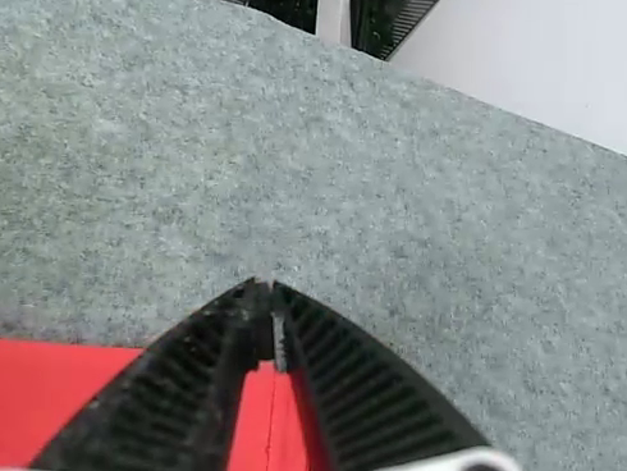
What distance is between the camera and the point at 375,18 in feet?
3.568

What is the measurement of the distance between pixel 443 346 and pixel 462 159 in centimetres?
12.7

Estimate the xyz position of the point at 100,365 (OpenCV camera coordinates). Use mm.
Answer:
(-88, 54, 242)

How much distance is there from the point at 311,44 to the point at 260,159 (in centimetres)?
9.1

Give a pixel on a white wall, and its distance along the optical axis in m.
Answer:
[573, 33], 0.675 m

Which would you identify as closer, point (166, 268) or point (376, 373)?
point (376, 373)

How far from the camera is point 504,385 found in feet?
1.123

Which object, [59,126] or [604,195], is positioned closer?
[59,126]

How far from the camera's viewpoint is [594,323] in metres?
0.385

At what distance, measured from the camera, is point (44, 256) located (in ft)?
0.868

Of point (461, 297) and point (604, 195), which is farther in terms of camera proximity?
point (604, 195)

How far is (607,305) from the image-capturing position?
15.54 inches

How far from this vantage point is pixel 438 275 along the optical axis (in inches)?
13.77

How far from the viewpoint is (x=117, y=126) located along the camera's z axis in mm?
300

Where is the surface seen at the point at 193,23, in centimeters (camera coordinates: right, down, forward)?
(-7.0, -12.4, 33.6)

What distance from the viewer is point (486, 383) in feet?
1.109

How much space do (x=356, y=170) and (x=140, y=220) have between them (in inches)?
5.20

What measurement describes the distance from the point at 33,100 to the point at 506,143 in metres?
0.297
